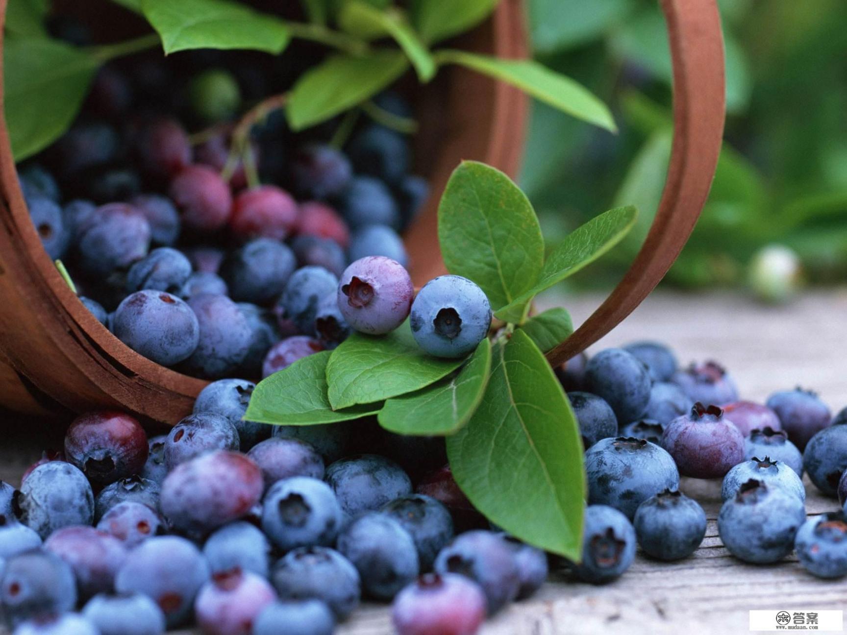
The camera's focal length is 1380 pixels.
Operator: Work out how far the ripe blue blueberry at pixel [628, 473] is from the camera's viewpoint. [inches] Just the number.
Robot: 9.3
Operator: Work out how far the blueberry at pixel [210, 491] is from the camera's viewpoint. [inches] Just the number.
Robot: 8.4
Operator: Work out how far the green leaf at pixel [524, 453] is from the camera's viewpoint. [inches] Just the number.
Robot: 8.6
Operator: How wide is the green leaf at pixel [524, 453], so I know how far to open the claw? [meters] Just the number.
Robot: 0.021
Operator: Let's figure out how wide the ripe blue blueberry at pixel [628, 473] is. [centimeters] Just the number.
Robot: 1.6
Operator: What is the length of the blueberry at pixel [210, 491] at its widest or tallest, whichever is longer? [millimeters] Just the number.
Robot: 17
